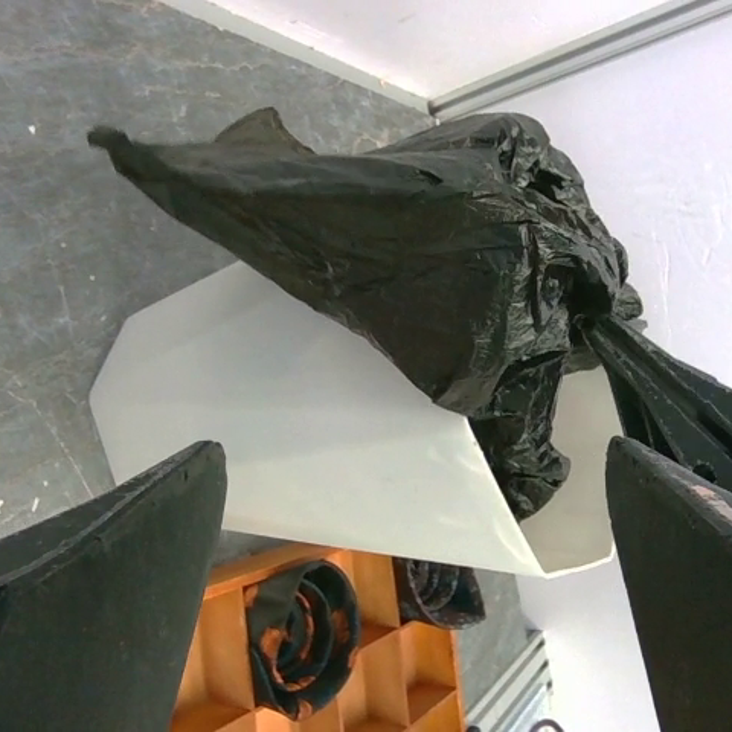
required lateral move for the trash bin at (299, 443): left
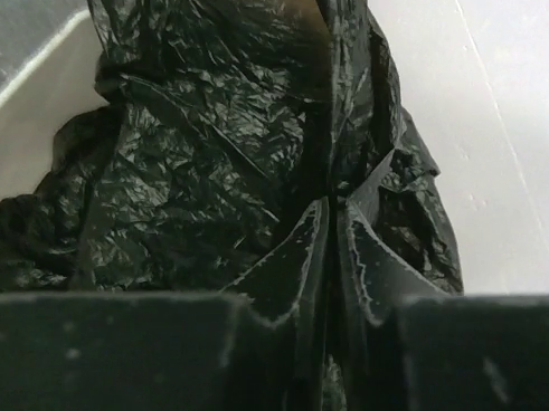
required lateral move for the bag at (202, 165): left
